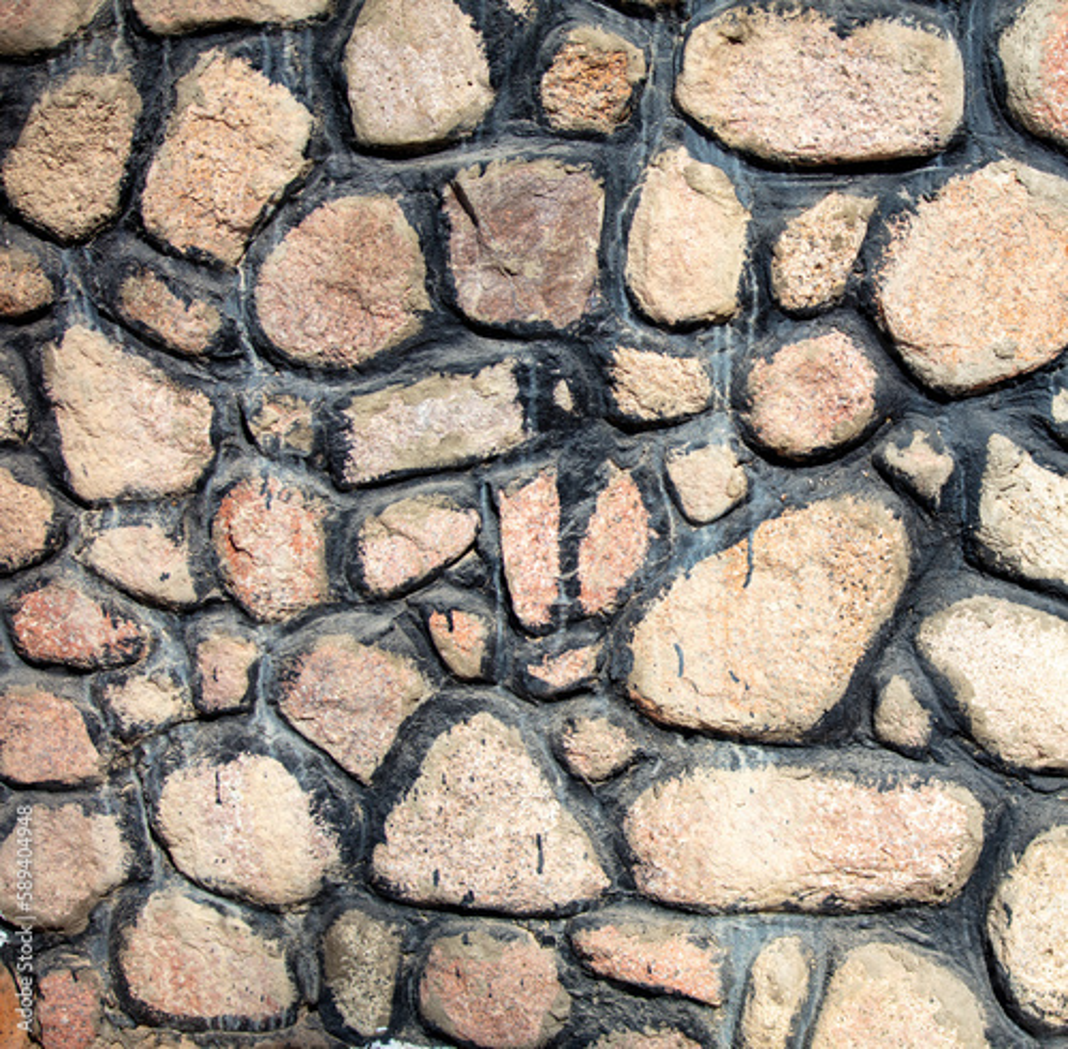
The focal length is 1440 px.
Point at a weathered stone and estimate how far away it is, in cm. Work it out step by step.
Pixel: (804, 838)
Edge pixels: (629, 838), (979, 842)
Size in pixels = sqrt((979 - 629)**2 + (842 - 838)**2) = 350 px
Physical size ~ 39.0 cm
Depth = focal length * physical size / size in pixels = 1440 * 39.0 / 350 = 160.5 cm
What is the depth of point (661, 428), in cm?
160.9
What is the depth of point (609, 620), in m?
1.636
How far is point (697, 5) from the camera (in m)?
1.541
